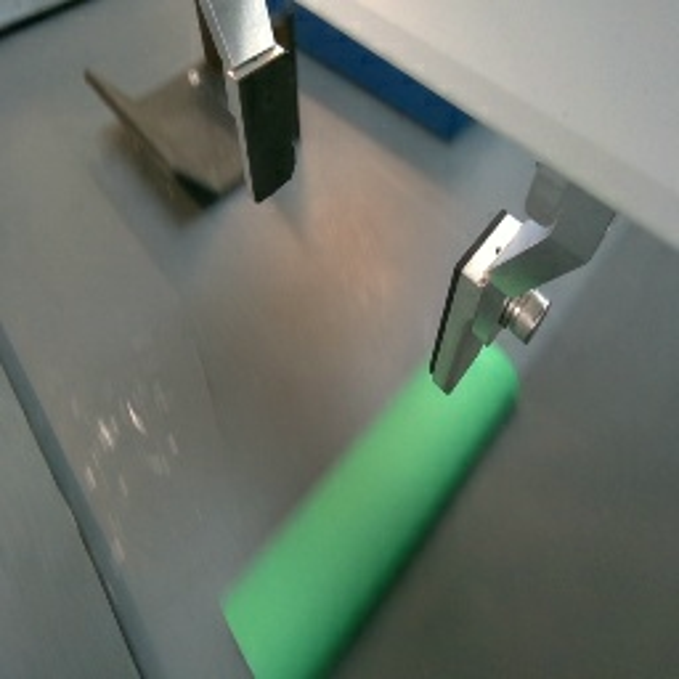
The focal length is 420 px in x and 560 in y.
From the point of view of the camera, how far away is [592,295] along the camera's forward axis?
0.250 m

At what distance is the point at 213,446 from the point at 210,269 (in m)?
0.094

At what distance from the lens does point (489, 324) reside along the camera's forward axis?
0.378ft

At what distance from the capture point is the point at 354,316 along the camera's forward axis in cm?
24.9

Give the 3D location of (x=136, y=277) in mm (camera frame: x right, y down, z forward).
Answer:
(-125, -30, 264)

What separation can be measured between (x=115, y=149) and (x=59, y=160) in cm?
4.1

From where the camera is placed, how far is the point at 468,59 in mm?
71

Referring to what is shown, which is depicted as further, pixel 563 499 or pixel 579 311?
pixel 579 311

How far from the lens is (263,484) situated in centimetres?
20.5

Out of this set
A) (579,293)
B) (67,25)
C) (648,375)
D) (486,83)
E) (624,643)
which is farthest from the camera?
(67,25)

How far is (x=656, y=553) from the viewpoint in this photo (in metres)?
0.186

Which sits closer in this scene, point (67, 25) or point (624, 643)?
point (624, 643)

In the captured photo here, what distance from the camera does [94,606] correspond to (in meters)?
0.169

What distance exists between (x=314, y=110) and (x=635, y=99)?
0.314 metres

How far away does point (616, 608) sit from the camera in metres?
0.177

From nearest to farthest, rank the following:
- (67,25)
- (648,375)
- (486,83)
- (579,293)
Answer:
(486,83), (648,375), (579,293), (67,25)

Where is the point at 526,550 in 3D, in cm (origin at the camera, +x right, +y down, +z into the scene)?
(8.8, 7.2, 18.6)

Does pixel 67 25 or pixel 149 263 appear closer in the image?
pixel 149 263

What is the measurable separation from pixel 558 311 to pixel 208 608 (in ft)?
0.741

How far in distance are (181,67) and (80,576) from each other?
1.074 feet

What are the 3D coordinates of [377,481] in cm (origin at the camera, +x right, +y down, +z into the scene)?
(2.0, 4.5, 17.5)

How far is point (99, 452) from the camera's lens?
21.3cm

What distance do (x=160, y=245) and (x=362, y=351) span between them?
147 millimetres
